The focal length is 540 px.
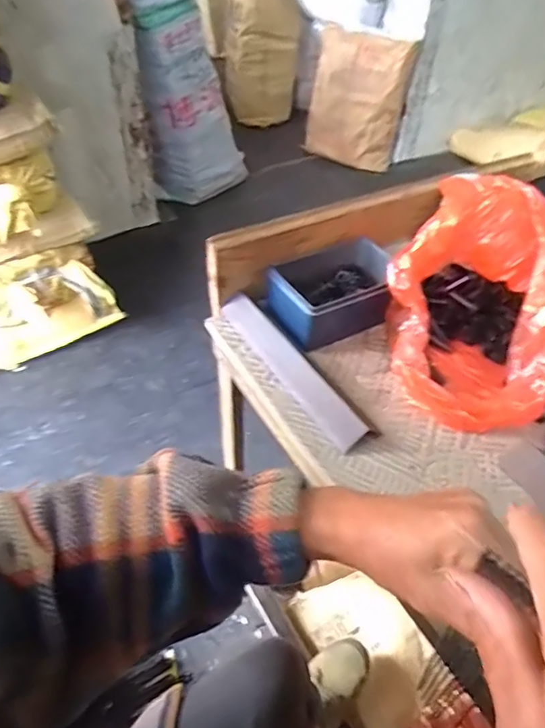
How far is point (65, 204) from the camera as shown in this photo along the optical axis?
1.574m

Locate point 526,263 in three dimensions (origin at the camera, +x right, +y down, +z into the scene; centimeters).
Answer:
(27.7, -10.9, 57.7)

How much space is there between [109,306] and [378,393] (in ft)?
4.399

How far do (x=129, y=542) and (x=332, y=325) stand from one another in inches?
14.45

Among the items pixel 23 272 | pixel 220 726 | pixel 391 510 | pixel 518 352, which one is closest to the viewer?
pixel 391 510

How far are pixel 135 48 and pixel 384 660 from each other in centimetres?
203.9

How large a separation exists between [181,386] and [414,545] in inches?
59.21

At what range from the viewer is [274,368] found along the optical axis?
582mm

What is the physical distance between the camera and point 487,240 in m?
0.557

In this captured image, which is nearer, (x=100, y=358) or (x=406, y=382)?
(x=406, y=382)

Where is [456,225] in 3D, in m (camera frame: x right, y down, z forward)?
(0.189, -0.141, 0.547)

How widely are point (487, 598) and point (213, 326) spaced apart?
19.67 inches

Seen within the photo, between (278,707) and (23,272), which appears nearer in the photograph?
(278,707)

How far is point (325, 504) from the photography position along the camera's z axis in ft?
1.007

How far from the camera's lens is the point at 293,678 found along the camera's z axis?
22.78 inches

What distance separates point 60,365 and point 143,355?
0.276 meters

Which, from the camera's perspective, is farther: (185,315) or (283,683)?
(185,315)

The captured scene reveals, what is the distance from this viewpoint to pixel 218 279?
0.614m

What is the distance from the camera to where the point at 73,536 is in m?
0.299

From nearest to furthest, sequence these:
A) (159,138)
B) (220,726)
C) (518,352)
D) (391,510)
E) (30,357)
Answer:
(391,510) → (220,726) → (518,352) → (30,357) → (159,138)

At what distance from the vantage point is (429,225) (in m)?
0.553

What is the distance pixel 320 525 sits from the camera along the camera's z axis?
296 millimetres

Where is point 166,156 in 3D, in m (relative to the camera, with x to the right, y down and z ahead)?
(-0.491, -0.963, 2.546)
